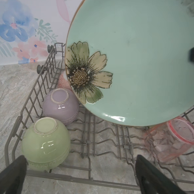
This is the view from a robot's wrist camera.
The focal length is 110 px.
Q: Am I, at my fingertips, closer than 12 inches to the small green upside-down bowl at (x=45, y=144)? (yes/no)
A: Yes
